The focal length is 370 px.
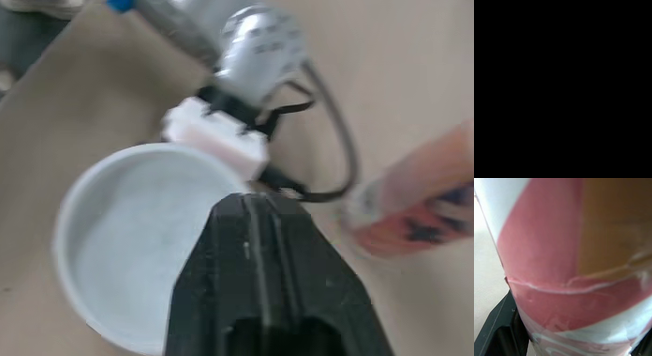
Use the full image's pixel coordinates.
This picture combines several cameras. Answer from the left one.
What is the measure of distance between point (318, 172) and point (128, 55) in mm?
184

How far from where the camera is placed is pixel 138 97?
0.282 m

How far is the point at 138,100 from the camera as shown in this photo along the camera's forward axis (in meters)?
0.281

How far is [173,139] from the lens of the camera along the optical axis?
199 millimetres

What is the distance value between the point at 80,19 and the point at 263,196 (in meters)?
0.281

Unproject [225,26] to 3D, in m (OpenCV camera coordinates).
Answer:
(-0.007, -0.095, 0.228)

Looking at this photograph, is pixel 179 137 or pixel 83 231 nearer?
pixel 83 231

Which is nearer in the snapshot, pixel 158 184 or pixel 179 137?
pixel 158 184

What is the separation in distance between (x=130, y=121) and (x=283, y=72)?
12.1cm

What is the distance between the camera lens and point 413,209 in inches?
9.21

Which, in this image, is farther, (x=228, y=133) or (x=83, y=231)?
(x=228, y=133)

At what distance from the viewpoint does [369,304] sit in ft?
0.209

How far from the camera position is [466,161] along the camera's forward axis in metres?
0.194

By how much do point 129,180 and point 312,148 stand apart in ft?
0.713

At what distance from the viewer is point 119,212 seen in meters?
0.128

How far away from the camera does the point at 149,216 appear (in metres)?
0.129

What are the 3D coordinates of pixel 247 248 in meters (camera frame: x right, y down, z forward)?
(0.002, 0.012, 0.065)

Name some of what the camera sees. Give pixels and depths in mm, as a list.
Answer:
- lid (128, 244): 125 mm
